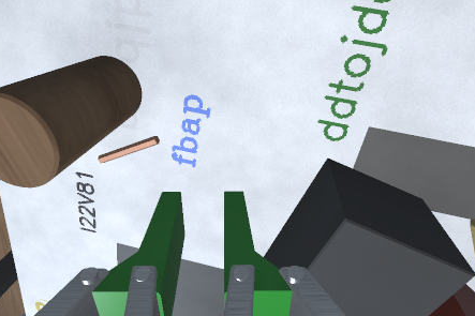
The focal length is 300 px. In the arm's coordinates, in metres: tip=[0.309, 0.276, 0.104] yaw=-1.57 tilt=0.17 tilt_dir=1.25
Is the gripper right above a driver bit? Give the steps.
Driver bit: at (129, 149)
Where the gripper would land: (225, 154)
Offset right in the picture: about -0.058 m
Offset up in the picture: about 0.001 m
Picture right, in the arm's axes = (cos(yaw), sin(yaw)) = (cos(-1.57), sin(-1.57)) = (0.001, -1.000)
Picture up, in the arm's axes = (-sin(yaw), cos(yaw)) = (1.000, 0.001)
Move = offset right * picture right + offset up * picture up = -0.058 * (0.001, -1.000) + 0.001 * (1.000, 0.001) = (0.001, 0.058) m
Goal = tip + move = (0.309, 0.276) + (0.001, 0.058) = (0.310, 0.334) m
Length of the move = sqrt(0.001^2 + 0.058^2) = 0.058 m
Lined up (within 0.02 m)? 0.058 >= 0.02, so no
